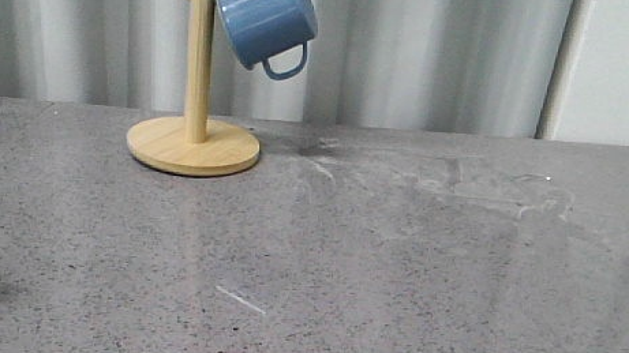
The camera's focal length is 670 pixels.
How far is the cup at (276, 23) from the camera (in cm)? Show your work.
Actual size ~ 7.6 cm
Edges: (229, 42), (313, 9)
Apparent size = sqrt((313 - 229)**2 + (42 - 9)**2) = 90 px
Distance from the camera = focal length * actual size / apparent size = 670 * 7.6 / 90 = 56.6 cm
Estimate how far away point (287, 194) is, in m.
0.565
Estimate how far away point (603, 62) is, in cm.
70.7
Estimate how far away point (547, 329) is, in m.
0.410
